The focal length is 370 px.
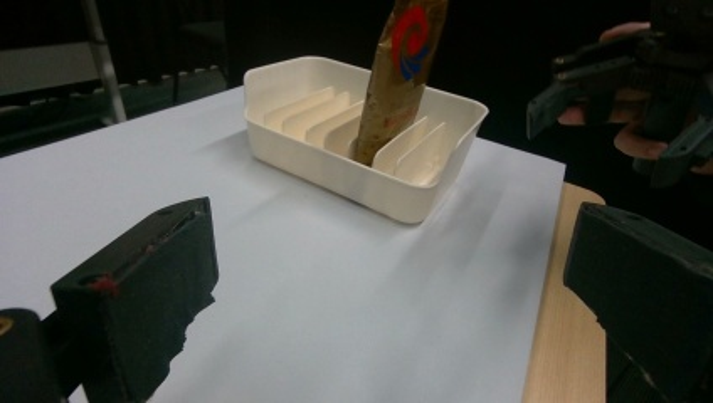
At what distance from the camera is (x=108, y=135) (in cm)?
42.3

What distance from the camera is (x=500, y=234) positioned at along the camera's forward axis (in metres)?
0.36

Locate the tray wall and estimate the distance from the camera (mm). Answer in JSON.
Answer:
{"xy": [337, 168], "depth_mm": 348}

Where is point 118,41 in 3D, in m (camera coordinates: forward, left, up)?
(2.052, 1.350, 0.913)

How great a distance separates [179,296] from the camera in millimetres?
74

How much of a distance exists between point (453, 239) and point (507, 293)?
0.07m

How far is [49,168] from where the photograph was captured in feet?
1.17

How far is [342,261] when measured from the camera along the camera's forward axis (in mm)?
301

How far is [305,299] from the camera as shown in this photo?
10.43 inches

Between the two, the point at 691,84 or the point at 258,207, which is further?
the point at 258,207

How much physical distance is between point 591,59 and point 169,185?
378 millimetres

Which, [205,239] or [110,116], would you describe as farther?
[110,116]

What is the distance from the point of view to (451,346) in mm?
247

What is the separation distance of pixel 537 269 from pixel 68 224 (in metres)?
0.40

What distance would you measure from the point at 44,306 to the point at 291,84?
0.32 metres

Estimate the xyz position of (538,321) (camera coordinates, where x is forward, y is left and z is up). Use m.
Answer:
(0.295, -0.148, -0.097)

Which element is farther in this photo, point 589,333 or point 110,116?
point 110,116

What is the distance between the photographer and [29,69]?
1.36m
